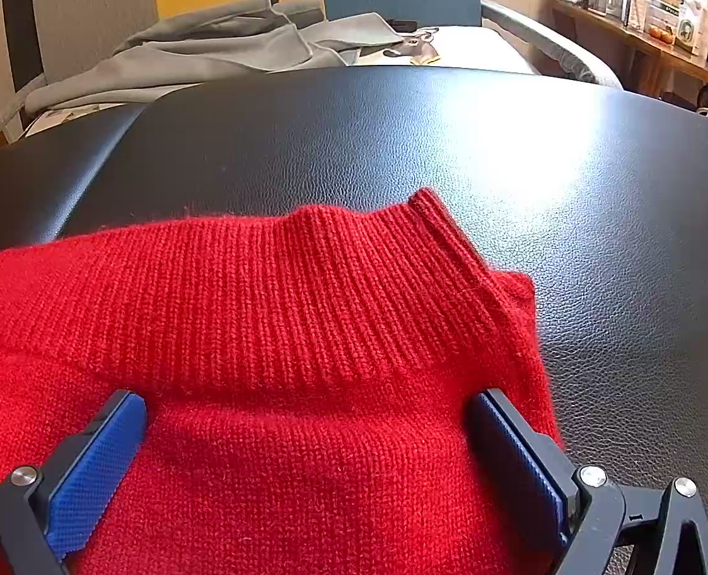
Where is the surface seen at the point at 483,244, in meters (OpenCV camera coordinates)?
(0.070, -0.022, 0.199)

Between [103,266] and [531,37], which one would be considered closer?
[103,266]

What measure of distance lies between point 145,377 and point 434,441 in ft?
0.336

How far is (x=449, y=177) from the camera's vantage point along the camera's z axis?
0.234 m

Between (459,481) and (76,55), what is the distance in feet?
3.728

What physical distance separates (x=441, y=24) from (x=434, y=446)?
936 mm

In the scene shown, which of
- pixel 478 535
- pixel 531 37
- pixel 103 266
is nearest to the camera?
pixel 478 535

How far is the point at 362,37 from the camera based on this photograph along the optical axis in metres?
0.595

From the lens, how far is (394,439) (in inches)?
4.45

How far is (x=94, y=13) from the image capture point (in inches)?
24.06

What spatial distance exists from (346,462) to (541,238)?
0.166 m

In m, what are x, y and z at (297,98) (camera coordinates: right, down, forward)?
(-0.046, -0.167, 0.311)

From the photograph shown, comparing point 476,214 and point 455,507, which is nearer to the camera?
point 455,507

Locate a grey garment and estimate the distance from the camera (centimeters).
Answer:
(212,43), 61.2 centimeters

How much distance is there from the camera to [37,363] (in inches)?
4.59

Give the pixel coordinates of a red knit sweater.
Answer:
[244, 315]

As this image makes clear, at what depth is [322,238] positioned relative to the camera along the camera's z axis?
0.534ft

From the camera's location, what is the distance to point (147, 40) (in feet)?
2.103

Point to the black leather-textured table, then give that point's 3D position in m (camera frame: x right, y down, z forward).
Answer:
[622,227], at (0.180, -0.037, 0.209)

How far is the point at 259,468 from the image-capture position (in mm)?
105

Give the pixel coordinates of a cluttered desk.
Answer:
(654, 26)
